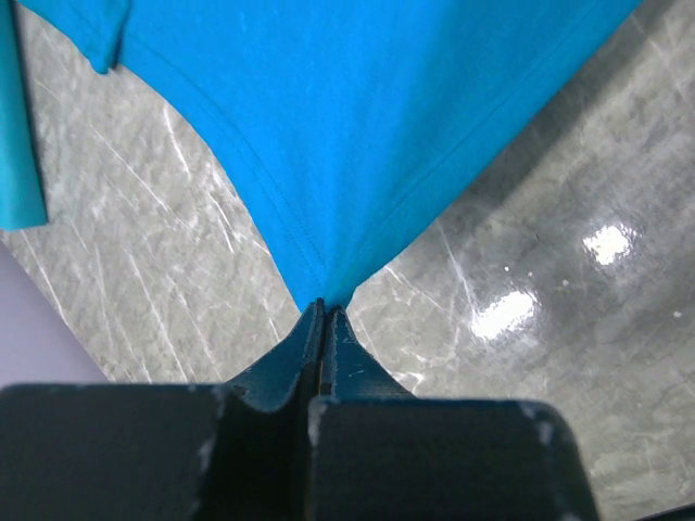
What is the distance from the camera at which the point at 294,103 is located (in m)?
0.224

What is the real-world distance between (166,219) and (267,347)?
11.3cm

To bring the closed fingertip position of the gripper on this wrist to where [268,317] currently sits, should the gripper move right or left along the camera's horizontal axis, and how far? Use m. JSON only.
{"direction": "left", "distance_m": 0.045}

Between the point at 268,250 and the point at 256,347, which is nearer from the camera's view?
the point at 268,250

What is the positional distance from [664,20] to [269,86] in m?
0.176

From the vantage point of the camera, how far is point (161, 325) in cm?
33.0

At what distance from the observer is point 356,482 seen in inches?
1.16

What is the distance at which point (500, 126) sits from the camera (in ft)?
0.558

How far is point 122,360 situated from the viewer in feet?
1.209

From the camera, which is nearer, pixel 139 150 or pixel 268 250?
pixel 268 250

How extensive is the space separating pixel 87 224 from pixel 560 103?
33.8cm

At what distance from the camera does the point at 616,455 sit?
0.205m

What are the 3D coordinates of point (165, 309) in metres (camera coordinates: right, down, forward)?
(-0.137, 0.036, 0.322)

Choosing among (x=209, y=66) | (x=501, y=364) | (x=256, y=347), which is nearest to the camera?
(x=501, y=364)

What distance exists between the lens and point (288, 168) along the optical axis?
0.769 feet

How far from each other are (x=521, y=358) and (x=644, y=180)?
9.7cm

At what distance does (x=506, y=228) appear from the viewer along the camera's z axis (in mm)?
198

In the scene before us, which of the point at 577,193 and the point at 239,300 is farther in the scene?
the point at 239,300

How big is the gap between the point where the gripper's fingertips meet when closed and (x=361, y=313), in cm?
9.9

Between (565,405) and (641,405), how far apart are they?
0.032 m

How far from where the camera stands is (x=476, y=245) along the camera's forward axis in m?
0.206

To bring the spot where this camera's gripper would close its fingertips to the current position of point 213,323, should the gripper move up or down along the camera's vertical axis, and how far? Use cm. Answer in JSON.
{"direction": "down", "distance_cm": 2.6}

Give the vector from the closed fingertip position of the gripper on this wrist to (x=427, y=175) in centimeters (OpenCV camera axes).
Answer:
(3.9, -5.3, 2.3)

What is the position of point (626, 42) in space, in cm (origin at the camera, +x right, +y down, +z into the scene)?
(10.7, -8.4, 16.0)

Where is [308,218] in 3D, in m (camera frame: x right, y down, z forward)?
(-0.020, -0.023, 0.225)

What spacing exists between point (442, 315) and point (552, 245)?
0.064 meters

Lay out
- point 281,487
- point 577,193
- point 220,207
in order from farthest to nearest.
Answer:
1. point 220,207
2. point 577,193
3. point 281,487
